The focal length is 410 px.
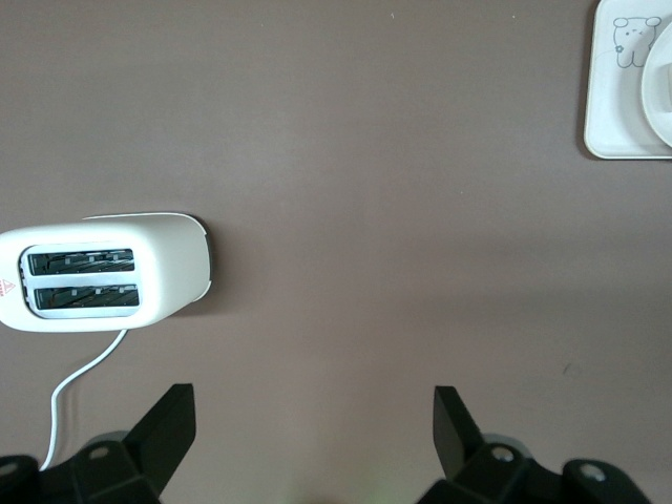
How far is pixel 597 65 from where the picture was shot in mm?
546

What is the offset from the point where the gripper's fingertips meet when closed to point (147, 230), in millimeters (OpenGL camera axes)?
(-214, 93, -310)

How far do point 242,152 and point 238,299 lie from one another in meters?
0.22

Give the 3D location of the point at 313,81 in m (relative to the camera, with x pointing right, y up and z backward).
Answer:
(-0.037, 0.248, -0.573)

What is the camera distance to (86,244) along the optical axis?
0.47 m

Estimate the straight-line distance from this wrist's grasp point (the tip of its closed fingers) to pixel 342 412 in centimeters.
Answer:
51.3

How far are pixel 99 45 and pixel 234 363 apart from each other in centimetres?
50.9

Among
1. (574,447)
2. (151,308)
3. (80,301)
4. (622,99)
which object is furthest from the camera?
(574,447)

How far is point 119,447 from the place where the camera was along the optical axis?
0.11 meters

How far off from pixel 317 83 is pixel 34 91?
1.374 ft

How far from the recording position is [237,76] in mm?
577

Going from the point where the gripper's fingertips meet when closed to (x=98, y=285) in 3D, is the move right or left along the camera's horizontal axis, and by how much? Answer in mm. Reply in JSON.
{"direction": "left", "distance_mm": 279}

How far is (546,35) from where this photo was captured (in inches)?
21.64

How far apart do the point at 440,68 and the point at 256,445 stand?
2.098 ft

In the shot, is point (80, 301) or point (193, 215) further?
point (193, 215)

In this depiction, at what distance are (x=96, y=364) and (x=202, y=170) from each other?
360 millimetres

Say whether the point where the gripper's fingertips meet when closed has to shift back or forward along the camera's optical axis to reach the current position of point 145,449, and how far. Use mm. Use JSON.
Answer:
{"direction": "back", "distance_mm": 49}

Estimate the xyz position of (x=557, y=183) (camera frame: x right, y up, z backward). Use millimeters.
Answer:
(311, 105, -577)

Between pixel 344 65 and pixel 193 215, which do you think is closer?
pixel 344 65

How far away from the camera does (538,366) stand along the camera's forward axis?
2.026ft

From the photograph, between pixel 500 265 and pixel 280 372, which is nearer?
pixel 500 265

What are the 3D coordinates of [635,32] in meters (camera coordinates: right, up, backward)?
(0.394, 0.299, -0.538)

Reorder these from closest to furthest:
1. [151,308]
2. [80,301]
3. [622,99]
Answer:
[151,308]
[80,301]
[622,99]

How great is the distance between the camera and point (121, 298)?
1.636 ft

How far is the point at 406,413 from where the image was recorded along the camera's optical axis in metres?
0.64

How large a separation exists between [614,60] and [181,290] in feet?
2.14

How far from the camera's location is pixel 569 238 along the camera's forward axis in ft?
1.93
